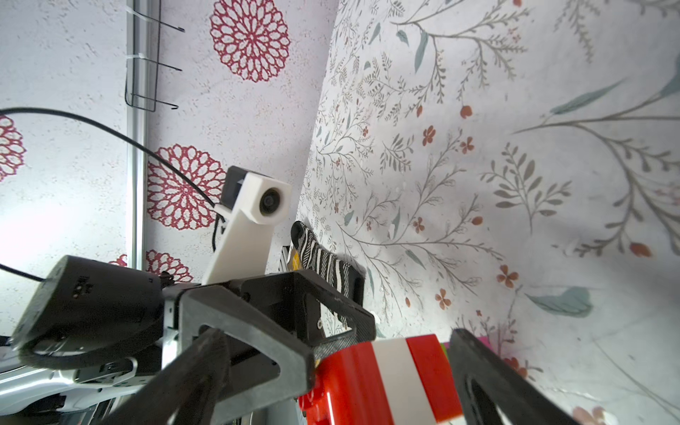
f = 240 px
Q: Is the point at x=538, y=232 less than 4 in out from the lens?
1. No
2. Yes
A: 1
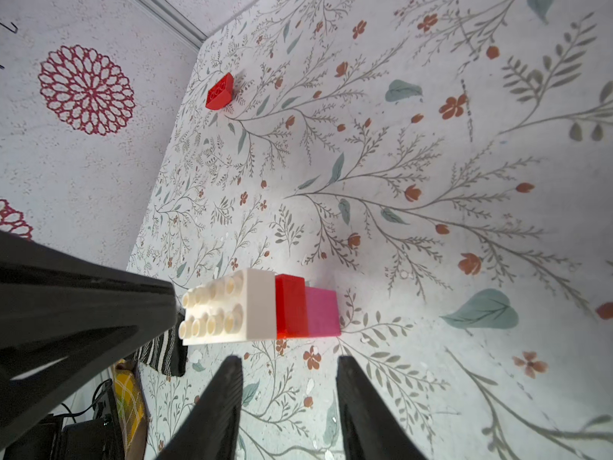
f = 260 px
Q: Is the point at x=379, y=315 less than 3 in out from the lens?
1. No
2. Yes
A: 1
